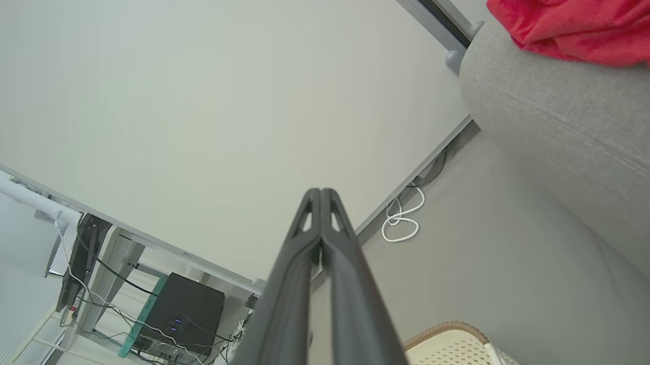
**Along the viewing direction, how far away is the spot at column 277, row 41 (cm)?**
Roughly 61.9 cm from the viewpoint.

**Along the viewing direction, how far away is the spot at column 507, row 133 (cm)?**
Roughly 32.1 cm from the viewpoint.

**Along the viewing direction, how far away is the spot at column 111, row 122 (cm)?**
Roughly 68.7 cm from the viewpoint.

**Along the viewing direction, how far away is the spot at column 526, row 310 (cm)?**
Roughly 46.5 cm from the viewpoint.

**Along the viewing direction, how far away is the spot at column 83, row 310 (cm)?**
Roughly 124.8 cm from the viewpoint.

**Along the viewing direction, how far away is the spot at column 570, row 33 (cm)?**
Roughly 20.2 cm from the viewpoint.

